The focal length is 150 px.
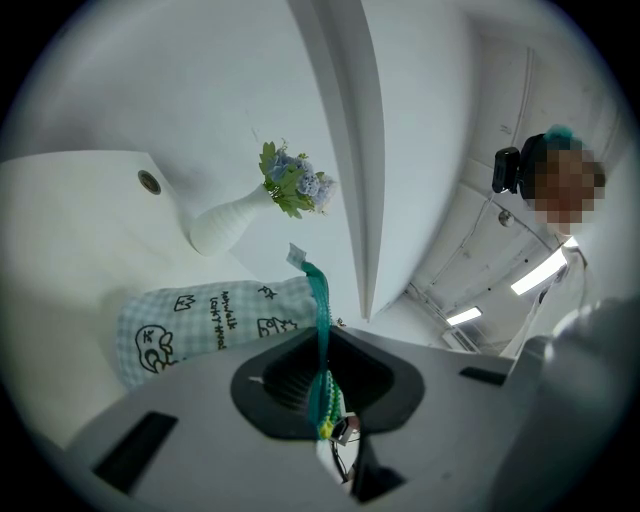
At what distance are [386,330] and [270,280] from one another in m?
4.547

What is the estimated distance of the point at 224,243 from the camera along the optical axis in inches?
11.70

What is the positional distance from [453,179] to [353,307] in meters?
2.266

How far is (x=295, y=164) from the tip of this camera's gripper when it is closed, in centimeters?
26.8

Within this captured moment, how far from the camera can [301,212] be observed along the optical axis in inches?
27.79

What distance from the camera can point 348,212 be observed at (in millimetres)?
898

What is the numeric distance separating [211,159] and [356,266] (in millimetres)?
1361

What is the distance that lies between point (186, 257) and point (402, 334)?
17.175 ft

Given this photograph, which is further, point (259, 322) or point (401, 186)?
point (401, 186)

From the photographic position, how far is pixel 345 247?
3.693ft

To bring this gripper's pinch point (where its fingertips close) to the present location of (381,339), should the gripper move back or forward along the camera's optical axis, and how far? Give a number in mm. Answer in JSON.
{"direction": "back", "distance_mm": 28}

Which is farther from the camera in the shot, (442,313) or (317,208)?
(442,313)

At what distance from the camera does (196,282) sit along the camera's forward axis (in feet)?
0.723

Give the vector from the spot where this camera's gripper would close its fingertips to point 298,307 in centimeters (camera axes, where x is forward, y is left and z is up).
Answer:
(0.2, 2.6, 1.3)

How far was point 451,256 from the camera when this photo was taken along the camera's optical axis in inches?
91.83

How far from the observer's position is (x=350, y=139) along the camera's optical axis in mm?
579

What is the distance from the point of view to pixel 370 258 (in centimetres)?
140.7

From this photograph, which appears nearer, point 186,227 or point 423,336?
point 186,227

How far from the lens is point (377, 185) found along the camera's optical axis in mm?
719

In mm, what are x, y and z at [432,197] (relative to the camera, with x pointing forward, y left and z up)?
(1138, -1000, 525)

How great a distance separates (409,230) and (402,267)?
3.143 feet

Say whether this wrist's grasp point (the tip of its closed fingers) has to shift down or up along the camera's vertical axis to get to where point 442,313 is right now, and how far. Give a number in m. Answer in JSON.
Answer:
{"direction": "down", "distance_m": 1.601}

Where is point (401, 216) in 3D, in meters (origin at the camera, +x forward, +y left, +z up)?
(0.994, -0.571, 0.279)

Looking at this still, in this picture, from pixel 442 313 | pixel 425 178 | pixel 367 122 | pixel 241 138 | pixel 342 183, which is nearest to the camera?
pixel 241 138

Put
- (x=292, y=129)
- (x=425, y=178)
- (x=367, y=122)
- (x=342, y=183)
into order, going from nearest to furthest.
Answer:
(x=292, y=129), (x=367, y=122), (x=342, y=183), (x=425, y=178)

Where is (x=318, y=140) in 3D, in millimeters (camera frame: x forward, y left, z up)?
(515, 15, 458)

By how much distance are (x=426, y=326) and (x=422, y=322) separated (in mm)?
181
